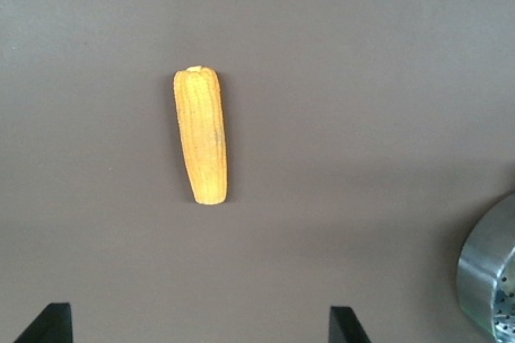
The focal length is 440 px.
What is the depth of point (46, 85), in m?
0.500
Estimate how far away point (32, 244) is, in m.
0.535
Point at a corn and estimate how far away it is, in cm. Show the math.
Location: (197, 87)
Endpoints: (194, 67), (208, 204)
Size in the image = sqrt((208 - 194)^2 + (204 - 67)^2) = 138 px
True size ≈ 15.4 cm
Depth = focal length * true size / size in the image = 440 * 15.4 / 138 = 49.1 cm
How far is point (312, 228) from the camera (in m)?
0.539
